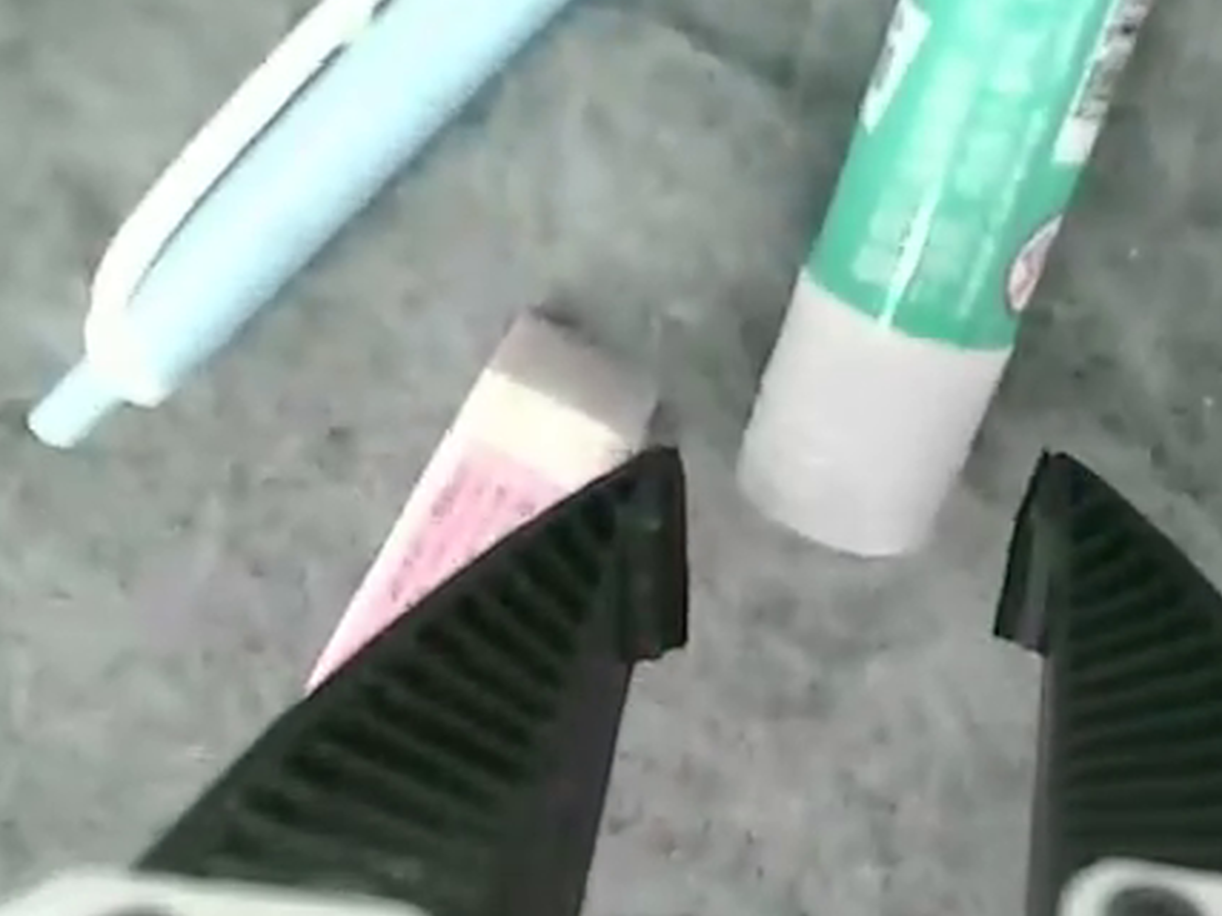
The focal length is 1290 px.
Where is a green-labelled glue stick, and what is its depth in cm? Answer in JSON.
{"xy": [1014, 81], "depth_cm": 10.8}
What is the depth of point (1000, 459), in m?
0.136
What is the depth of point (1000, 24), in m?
0.108
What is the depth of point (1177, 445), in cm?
13.5
